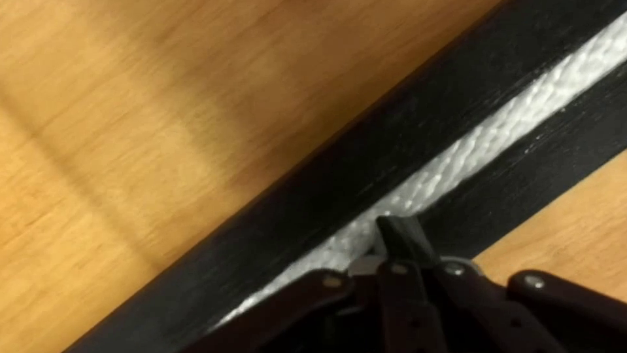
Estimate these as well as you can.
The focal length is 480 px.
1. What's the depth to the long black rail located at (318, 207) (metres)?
About 0.172 m.
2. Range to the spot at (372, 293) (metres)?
It's 0.123 m away.
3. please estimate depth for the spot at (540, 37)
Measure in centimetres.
16.1 cm from the camera.
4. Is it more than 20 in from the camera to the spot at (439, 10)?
no
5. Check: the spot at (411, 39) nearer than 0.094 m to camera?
no
